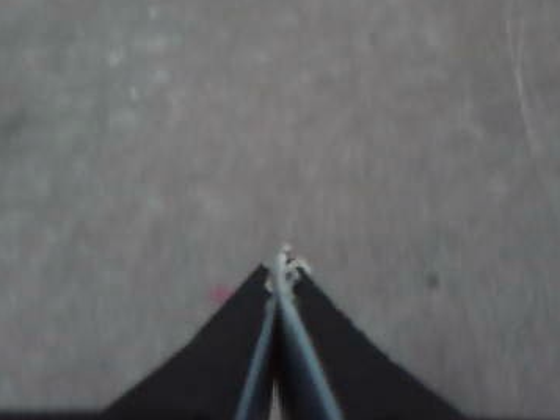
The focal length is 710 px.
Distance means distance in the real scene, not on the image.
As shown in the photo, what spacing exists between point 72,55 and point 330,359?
0.47 metres

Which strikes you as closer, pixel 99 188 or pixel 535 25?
pixel 99 188

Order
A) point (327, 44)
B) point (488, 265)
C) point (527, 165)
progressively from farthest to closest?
point (327, 44)
point (527, 165)
point (488, 265)

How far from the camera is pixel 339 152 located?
1.241 feet

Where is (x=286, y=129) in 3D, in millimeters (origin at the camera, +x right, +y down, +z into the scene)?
(4, -46, 403)

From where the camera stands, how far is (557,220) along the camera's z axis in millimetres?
320

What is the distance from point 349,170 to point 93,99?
0.19 metres

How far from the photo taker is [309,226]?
1.094 ft

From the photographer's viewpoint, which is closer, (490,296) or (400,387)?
(400,387)

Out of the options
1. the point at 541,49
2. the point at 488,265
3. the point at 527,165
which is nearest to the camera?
the point at 488,265

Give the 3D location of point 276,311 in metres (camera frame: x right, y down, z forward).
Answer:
(0.000, 0.016, 0.114)

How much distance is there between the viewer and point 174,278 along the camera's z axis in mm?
316

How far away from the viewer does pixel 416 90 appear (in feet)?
1.39

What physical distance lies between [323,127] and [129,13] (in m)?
0.25

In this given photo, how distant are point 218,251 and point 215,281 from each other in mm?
19

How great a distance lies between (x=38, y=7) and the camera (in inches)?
23.56

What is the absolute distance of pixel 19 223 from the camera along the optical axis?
14.10 inches

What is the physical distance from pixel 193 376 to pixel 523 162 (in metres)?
0.30

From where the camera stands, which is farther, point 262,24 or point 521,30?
point 262,24

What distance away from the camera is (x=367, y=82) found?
17.18 inches

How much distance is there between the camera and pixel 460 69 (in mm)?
437

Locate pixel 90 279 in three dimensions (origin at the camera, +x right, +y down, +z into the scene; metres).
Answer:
(-0.084, 0.031, 0.320)

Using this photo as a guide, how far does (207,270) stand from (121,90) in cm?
19.4
